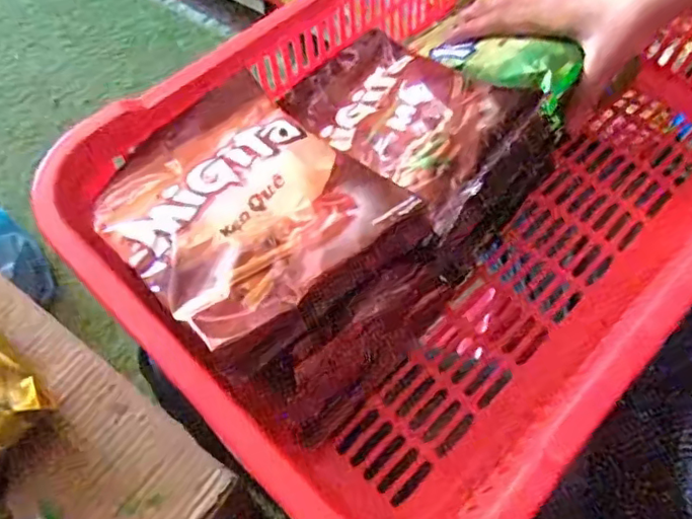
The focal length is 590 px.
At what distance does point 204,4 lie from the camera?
1.245 metres

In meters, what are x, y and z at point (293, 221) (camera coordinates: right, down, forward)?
(-0.027, -0.019, 0.298)

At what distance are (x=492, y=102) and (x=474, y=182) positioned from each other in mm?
56

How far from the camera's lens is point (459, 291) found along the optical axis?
1.276 ft

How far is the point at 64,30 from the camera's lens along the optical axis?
119.0 cm

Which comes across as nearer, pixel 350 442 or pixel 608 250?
pixel 350 442

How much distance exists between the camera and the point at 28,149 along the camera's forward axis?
1.034 m

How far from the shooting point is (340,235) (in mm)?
294

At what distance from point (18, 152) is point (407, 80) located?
2.938ft

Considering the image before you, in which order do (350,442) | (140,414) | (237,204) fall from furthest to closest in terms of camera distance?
1. (140,414)
2. (350,442)
3. (237,204)

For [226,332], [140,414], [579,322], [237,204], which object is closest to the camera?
[226,332]

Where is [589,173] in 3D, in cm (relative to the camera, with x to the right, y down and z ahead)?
(17.6, -6.2, 43.2)

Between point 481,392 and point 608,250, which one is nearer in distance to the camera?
point 481,392

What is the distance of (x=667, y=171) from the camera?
434 millimetres

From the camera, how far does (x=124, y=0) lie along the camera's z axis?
1.252 metres

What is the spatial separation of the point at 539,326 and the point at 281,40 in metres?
0.252

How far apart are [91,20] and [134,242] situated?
111.8 centimetres

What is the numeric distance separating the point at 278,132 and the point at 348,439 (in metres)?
0.183

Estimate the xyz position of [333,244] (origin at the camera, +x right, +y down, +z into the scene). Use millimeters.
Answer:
(-6, -7, 291)

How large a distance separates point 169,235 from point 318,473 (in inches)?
6.16

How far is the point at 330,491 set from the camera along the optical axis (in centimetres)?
33.0

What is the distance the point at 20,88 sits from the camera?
1.094 m
